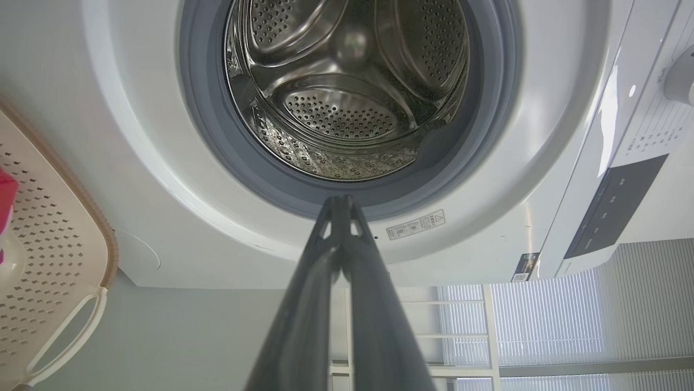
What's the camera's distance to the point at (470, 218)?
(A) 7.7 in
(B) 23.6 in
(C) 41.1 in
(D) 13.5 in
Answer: (D) 13.5 in
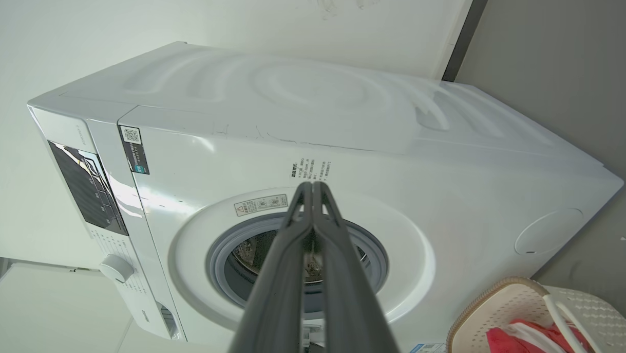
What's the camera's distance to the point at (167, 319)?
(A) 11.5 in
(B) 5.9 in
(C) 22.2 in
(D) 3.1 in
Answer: (C) 22.2 in
